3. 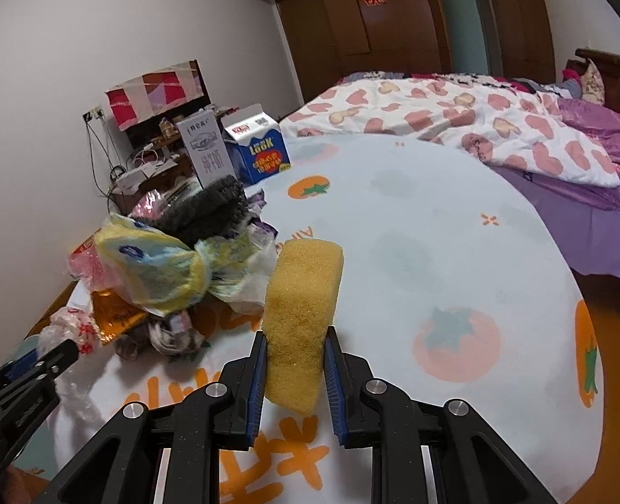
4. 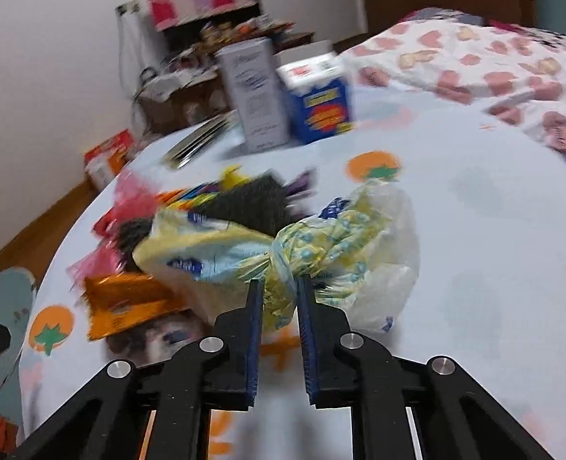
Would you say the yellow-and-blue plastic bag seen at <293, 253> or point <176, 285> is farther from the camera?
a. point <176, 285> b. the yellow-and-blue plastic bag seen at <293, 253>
a
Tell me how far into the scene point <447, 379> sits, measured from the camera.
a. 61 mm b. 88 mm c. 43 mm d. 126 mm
a
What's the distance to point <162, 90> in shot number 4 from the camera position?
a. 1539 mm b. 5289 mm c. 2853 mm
a
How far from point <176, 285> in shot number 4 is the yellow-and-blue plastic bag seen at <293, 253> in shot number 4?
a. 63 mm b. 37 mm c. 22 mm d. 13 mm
a
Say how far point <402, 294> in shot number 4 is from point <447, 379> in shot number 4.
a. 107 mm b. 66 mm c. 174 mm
b
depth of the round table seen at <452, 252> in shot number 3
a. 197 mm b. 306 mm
a
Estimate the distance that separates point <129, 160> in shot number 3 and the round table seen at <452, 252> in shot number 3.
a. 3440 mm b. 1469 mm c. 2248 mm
c
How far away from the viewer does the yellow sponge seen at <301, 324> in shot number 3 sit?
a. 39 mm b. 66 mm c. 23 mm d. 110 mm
d
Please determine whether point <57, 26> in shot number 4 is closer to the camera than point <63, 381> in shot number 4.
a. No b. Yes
a
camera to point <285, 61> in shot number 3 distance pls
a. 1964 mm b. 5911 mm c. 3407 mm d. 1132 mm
c
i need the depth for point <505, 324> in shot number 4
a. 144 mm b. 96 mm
a
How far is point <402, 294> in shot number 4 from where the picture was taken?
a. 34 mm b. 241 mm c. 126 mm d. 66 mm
c
